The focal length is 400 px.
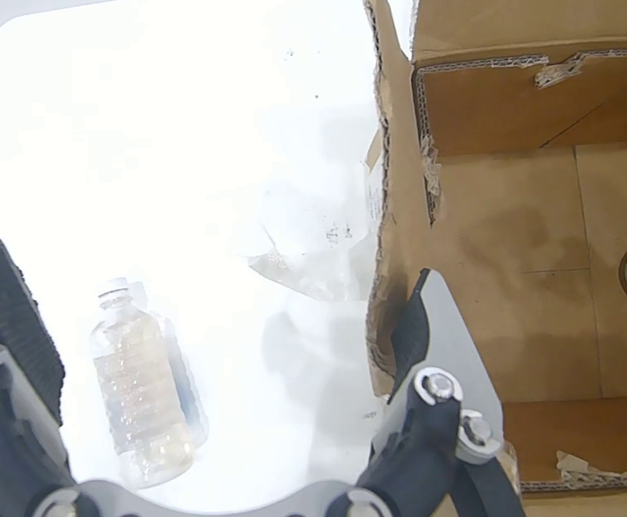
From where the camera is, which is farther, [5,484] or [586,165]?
[586,165]

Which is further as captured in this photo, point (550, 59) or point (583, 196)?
point (583, 196)

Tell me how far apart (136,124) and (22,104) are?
14.8cm

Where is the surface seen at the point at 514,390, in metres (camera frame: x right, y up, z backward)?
(0.171, -0.114, -0.384)

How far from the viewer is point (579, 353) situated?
1.274ft

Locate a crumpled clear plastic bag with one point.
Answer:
(316, 243)

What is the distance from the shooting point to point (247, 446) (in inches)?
14.48

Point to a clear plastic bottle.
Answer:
(144, 394)

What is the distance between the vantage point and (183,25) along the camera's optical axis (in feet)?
1.350

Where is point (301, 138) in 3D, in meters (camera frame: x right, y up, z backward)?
(-0.011, 0.119, -0.402)

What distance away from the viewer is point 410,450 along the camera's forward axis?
3.26 inches

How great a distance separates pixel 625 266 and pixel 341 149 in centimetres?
26.4

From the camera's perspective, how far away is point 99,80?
1.310 feet

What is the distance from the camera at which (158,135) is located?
396 mm

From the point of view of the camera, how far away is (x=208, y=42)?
41.0cm

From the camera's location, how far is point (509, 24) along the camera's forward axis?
9.26 inches

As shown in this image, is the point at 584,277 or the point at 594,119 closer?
the point at 594,119

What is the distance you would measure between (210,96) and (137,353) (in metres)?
0.271

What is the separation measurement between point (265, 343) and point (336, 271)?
0.094 metres
